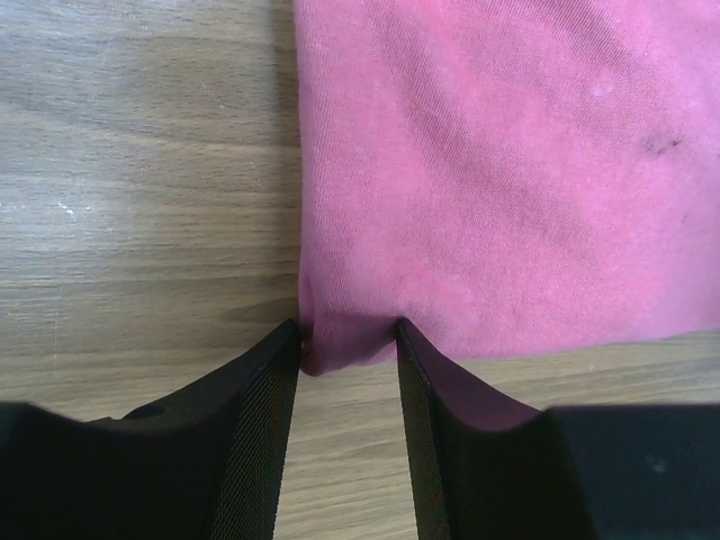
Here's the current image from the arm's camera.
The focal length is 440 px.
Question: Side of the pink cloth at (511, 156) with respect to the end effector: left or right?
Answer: Right.

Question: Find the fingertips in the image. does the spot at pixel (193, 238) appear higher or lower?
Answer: Higher.

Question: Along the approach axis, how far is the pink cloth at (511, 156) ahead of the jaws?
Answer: 39 millimetres.

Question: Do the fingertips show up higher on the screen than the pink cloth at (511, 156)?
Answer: No.

